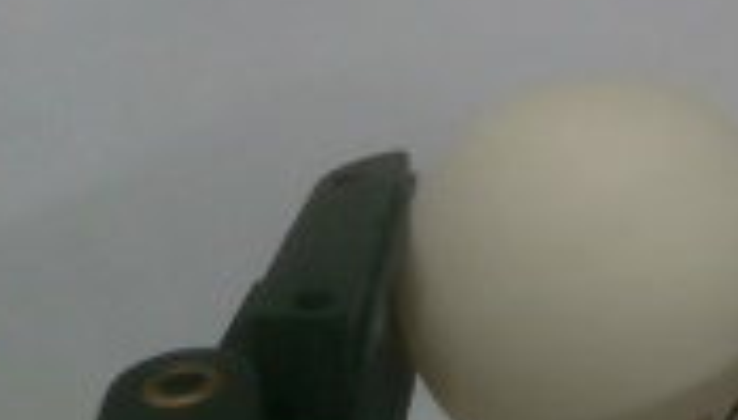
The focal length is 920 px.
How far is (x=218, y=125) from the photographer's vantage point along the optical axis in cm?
20.7

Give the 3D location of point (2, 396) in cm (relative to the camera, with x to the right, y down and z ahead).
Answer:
(-6.5, 3.4, 17.9)

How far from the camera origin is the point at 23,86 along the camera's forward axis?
0.210 meters

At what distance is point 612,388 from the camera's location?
6.8cm

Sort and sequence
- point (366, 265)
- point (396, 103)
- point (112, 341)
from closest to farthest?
point (366, 265) → point (112, 341) → point (396, 103)

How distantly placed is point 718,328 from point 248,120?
153 millimetres

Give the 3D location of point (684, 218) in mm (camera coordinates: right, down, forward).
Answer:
(24, 1, 67)

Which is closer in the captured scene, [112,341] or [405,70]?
[112,341]

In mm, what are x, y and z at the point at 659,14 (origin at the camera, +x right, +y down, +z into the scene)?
(75, -50, 227)

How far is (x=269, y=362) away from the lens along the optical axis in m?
0.069

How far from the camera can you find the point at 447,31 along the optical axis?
0.726ft

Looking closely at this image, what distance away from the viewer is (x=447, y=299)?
0.076 meters

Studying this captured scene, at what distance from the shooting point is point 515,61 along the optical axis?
0.218m

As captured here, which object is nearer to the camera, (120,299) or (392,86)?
(120,299)

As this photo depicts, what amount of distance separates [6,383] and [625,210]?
0.144 m

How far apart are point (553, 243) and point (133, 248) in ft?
0.454

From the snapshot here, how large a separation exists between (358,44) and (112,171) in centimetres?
6.2

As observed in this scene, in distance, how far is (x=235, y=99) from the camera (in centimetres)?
21.0

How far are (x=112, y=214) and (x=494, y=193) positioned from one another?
13.9 centimetres

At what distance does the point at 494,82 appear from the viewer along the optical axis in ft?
0.706

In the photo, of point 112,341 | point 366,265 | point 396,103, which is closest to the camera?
point 366,265
